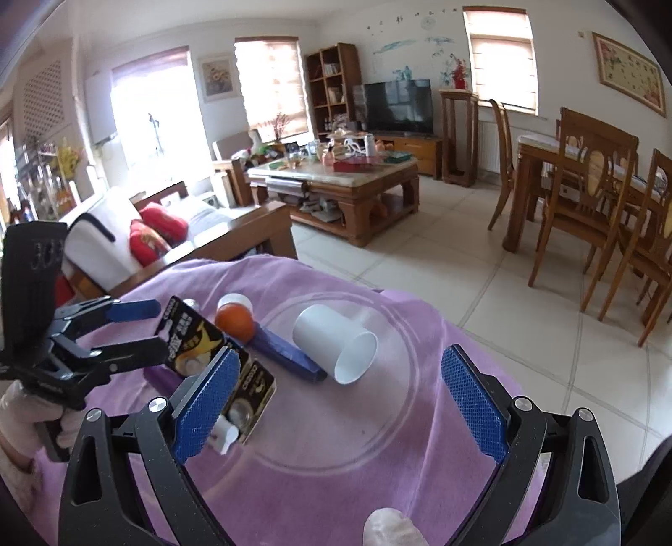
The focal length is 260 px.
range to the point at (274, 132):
130.6 in
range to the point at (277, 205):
39.3 in
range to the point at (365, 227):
67.7 in
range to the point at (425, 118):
102.5 in
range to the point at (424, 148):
104.9 in
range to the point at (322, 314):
7.2 in
